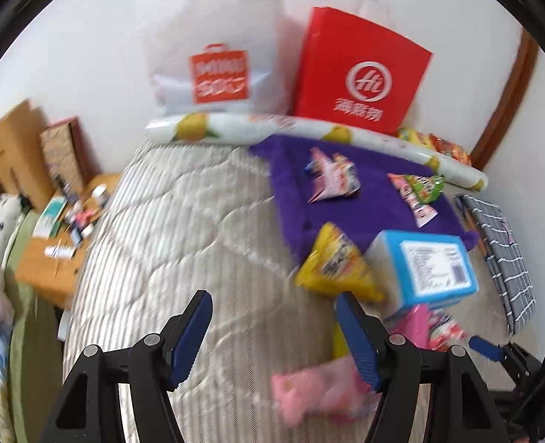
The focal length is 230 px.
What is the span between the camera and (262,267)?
0.245m

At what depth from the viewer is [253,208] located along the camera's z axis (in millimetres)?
297

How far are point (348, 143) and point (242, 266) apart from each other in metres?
0.284

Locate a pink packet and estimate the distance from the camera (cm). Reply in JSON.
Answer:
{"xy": [315, 389], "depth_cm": 14.6}

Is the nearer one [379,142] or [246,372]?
[246,372]

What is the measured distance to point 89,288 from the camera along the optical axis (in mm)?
188

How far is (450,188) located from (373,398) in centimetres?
54.3

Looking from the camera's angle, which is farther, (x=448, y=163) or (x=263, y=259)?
(x=448, y=163)

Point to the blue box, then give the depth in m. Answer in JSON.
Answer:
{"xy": [426, 267], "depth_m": 0.202}

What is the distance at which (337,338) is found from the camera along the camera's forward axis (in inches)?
7.53

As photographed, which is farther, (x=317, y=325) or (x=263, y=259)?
(x=263, y=259)

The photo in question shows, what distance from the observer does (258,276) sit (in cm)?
23.7

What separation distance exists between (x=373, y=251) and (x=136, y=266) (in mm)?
269

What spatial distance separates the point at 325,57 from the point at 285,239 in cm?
30.8

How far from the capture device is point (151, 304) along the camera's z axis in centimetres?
19.6

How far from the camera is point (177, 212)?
0.274m

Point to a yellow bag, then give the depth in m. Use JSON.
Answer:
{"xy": [334, 264], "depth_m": 0.210}

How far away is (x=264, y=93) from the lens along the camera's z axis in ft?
1.090

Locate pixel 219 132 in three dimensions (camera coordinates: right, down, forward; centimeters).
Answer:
(-8.6, -14.4, 34.2)

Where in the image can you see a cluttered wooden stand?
(44, 269)

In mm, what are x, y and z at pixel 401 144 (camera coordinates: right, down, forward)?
(259, -160, 386)
